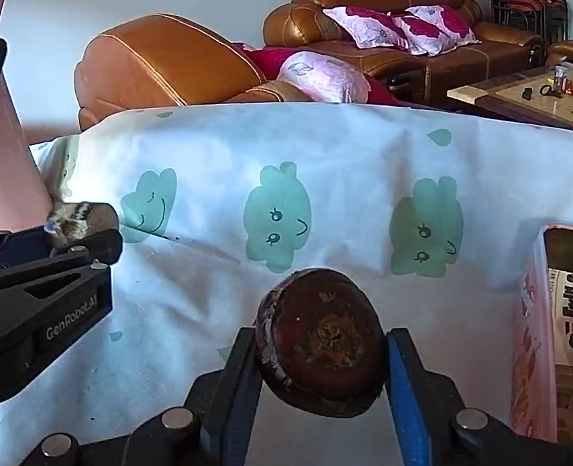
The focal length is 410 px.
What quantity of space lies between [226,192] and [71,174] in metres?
0.162

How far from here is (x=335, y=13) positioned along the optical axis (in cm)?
218.0

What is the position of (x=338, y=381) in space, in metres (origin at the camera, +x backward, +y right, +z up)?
(-0.101, 0.013, -0.038)

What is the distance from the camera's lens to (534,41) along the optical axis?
8.758ft

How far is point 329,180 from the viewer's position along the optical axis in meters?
0.236

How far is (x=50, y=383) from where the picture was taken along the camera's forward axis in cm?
17.7

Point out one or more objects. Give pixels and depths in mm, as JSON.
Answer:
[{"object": "dark brown round fruit", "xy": [324, 352], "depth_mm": 103}, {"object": "pink box", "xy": [534, 362], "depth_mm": 127}]

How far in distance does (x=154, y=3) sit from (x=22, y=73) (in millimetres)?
810

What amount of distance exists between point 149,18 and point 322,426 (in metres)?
1.368

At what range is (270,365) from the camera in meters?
0.102

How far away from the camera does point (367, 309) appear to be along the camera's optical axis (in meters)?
0.111

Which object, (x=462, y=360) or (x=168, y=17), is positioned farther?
(x=168, y=17)

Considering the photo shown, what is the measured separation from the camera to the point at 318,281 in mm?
111

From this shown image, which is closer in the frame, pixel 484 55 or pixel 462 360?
pixel 462 360

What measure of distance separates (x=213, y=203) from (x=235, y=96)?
0.868 meters

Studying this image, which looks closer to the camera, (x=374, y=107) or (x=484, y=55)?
(x=374, y=107)

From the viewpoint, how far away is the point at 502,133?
21.4cm

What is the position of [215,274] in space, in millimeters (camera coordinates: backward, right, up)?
(-237, -42, -24)
